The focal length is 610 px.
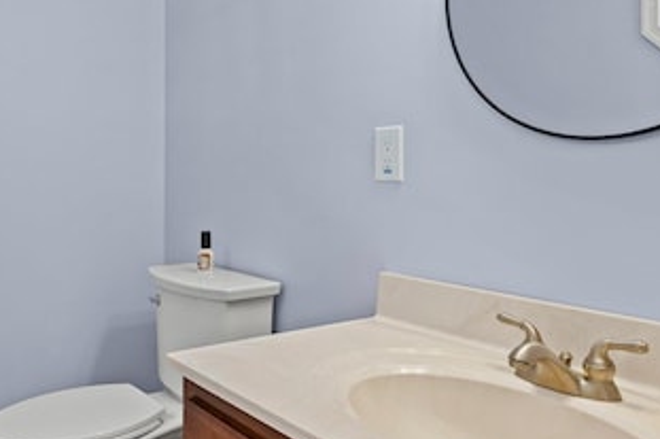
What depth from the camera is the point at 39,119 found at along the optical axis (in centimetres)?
191

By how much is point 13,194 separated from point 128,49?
26.0 inches

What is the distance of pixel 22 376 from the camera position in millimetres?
1928

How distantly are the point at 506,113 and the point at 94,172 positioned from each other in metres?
1.44

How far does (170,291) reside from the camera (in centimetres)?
176

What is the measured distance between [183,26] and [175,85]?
8.5 inches

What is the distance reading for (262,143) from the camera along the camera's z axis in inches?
68.7

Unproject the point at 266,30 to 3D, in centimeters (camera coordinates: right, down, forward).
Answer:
(-19, -55, 171)

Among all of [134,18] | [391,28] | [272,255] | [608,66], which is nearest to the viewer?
[608,66]

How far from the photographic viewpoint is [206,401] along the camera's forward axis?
3.29ft

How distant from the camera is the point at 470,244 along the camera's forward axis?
4.13 ft

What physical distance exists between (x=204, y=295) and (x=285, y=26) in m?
0.77

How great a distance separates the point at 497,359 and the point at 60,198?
1503 mm

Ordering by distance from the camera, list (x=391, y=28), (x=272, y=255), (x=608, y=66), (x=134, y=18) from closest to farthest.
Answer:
(x=608, y=66), (x=391, y=28), (x=272, y=255), (x=134, y=18)

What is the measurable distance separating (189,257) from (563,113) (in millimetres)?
1367

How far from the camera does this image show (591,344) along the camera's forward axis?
1.08 meters

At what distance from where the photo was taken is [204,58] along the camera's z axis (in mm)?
1969

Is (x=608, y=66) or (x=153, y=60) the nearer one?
(x=608, y=66)

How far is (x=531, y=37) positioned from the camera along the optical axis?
1.16 meters

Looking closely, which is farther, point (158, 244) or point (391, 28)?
point (158, 244)

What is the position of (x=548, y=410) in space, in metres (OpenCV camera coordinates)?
(0.30, 0.27, 0.97)

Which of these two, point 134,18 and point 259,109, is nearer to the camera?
point 259,109

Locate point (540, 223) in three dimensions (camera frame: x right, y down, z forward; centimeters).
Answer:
(36, 0, 116)
